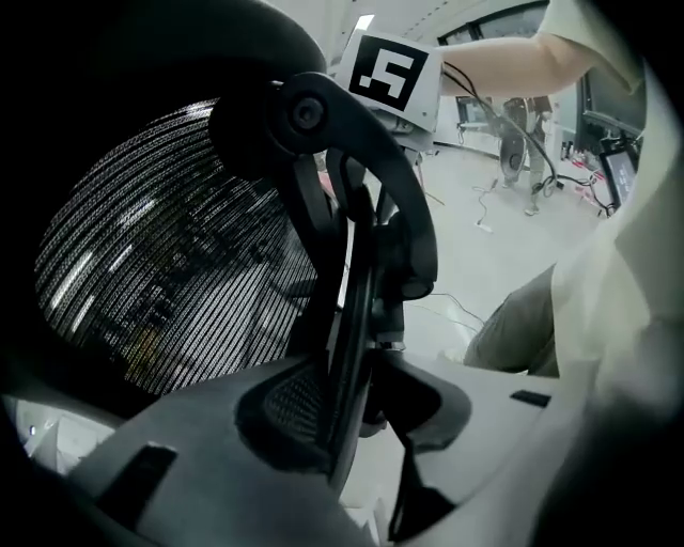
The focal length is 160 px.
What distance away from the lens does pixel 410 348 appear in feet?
3.204

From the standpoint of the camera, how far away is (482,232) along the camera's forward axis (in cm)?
121.4

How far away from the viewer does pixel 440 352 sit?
2.876 ft

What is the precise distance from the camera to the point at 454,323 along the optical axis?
3.084 feet

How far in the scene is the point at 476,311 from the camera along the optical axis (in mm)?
907
